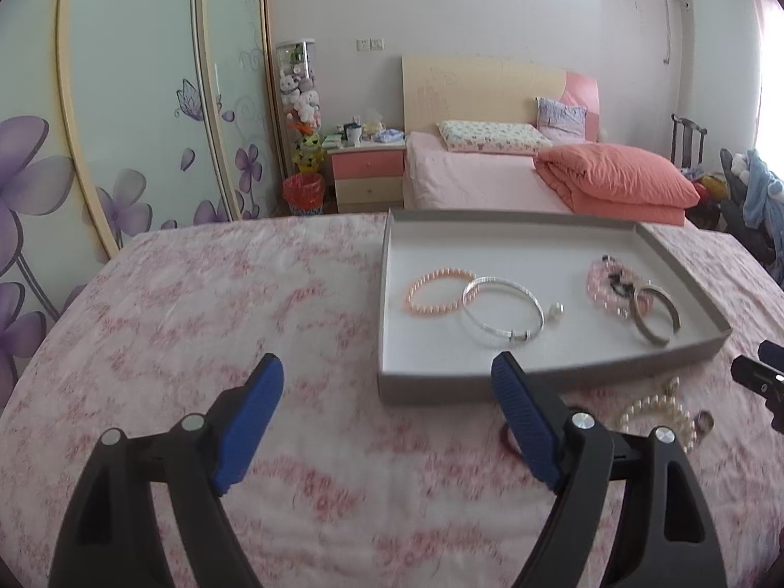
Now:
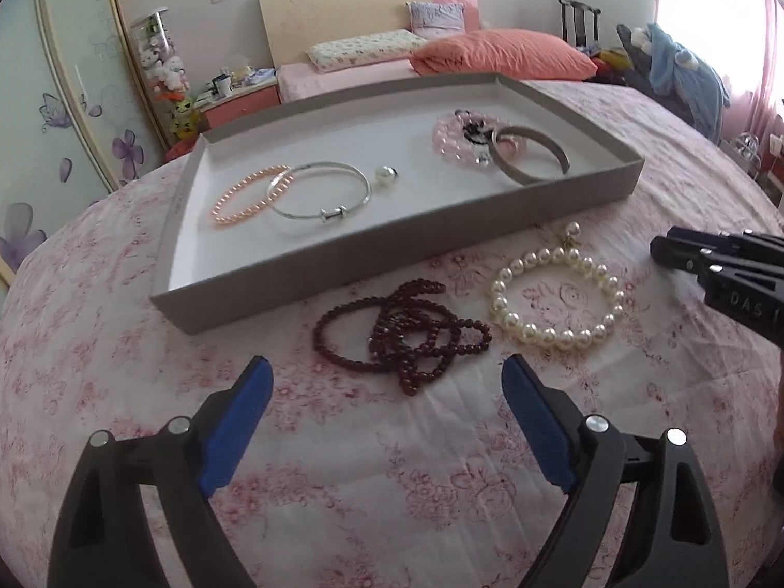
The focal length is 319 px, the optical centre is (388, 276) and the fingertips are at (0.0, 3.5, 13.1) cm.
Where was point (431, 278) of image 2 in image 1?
[583, 404]
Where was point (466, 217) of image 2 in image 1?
[618, 368]
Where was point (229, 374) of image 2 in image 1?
[426, 448]
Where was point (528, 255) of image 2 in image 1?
[645, 399]
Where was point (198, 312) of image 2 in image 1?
[409, 393]
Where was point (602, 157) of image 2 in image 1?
[703, 321]
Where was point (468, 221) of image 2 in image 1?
[614, 370]
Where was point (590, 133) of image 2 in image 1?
[697, 295]
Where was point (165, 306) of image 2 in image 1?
[388, 384]
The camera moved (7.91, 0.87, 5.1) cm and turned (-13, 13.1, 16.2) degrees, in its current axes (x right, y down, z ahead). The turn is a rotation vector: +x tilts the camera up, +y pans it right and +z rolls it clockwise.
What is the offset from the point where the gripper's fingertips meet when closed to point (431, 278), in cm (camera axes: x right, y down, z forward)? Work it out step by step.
In image 1: (583, 404)
Lens distortion: too large to triangulate
Depth: about 15.9 cm
Right of the camera = (x - centre x) * depth / focal length = (431 - 388) * 15.9 / 319 = 2.1 cm
Down from the camera = (y - centre y) * depth / focal length = (278 - 276) * 15.9 / 319 = 0.1 cm
From the fingertips = (right, down, depth) - fingertips = (2.1, 0.1, 15.9) - (0.0, 3.5, 13.1) = (2.1, -3.4, 2.8) cm
Between the fingers? no
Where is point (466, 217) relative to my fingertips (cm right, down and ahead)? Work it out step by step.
In image 1: (618, 368)
Lens distortion: too large to triangulate
Depth: about 14.9 cm
Right of the camera: about 3.8 cm
Down from the camera: about -2.9 cm
From the fingertips = (right, down, depth) - fingertips = (3.8, -2.9, 14.9) - (0.0, 3.5, 13.1) = (3.8, -6.4, 1.8) cm
Between the fingers? no
